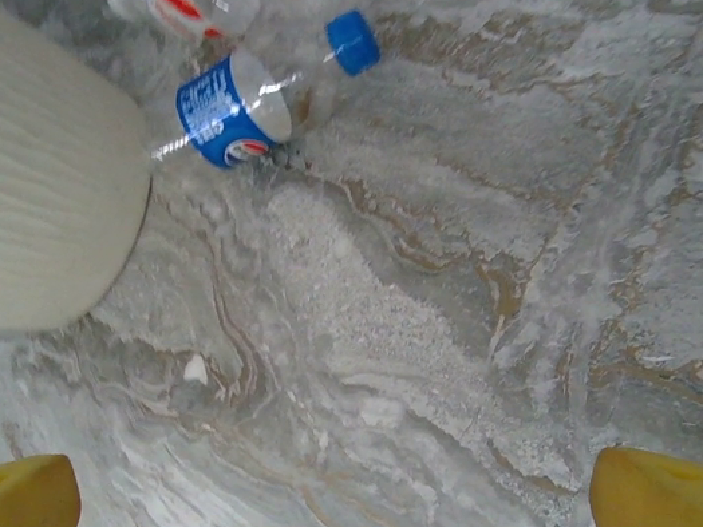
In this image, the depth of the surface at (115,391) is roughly 0.364 m.
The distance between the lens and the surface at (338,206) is 0.303 m.
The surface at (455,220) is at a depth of 0.266 m.
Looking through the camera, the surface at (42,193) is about 0.309 m away.
